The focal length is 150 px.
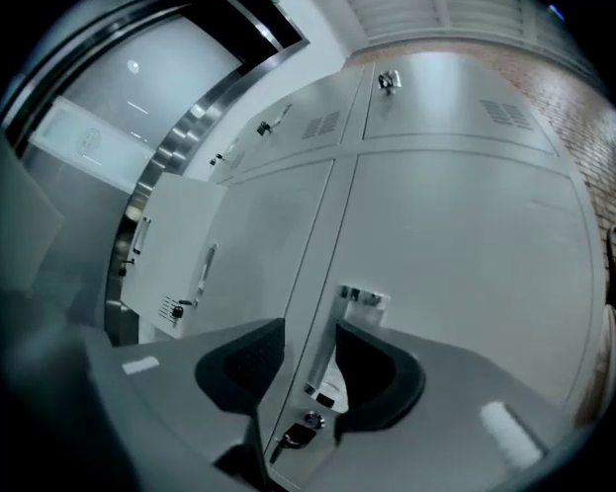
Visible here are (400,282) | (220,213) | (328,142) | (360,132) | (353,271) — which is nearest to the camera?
(400,282)

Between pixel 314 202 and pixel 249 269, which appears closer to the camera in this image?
pixel 314 202

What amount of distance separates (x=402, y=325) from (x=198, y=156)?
754 mm

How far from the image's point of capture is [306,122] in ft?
0.726

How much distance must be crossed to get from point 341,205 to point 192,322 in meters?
0.354

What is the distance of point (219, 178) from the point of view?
37.9cm

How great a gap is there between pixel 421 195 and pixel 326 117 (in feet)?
0.667

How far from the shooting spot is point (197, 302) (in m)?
0.249

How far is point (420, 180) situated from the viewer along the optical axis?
0.101 meters

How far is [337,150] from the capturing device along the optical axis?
15.9 cm

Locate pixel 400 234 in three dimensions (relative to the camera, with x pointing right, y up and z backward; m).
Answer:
(0.069, 0.008, -0.101)

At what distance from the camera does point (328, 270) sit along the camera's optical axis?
12.4cm

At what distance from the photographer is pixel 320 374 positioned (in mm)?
98

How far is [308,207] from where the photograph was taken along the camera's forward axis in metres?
0.156

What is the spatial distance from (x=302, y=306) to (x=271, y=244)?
8.0 centimetres

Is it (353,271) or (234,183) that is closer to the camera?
(353,271)

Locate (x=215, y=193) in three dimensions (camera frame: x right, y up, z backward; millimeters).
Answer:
(-226, 128, -318)

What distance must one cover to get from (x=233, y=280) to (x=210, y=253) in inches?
4.44

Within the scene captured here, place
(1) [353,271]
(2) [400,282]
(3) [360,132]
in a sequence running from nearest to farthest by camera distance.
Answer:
(2) [400,282] < (1) [353,271] < (3) [360,132]

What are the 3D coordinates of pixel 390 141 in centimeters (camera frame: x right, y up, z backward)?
(8.6, 10.9, -12.5)

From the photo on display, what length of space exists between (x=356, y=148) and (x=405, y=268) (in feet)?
0.447

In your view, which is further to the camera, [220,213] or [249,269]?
[220,213]

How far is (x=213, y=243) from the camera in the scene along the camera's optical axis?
0.266m
